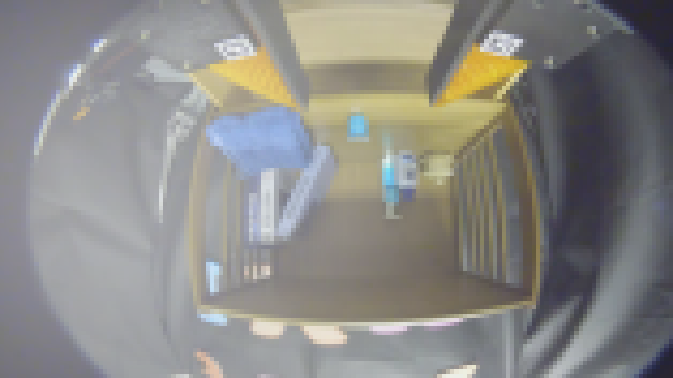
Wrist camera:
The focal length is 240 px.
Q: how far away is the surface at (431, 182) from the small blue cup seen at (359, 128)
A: About 0.354 meters
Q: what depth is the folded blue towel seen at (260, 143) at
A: About 0.389 meters
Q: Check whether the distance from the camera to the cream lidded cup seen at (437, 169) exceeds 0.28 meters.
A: Yep
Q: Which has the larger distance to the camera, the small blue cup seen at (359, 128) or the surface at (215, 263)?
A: The surface at (215, 263)
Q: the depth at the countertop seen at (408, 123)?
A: About 0.430 meters
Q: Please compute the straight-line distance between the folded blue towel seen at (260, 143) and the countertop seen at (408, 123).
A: About 0.278 meters
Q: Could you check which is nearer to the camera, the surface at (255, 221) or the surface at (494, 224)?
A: The surface at (494, 224)
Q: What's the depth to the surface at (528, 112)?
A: About 0.604 meters
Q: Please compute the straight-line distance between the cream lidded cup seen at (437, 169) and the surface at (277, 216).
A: About 0.405 meters
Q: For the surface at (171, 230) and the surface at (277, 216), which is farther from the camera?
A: The surface at (171, 230)
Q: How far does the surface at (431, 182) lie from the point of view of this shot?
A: About 0.643 meters
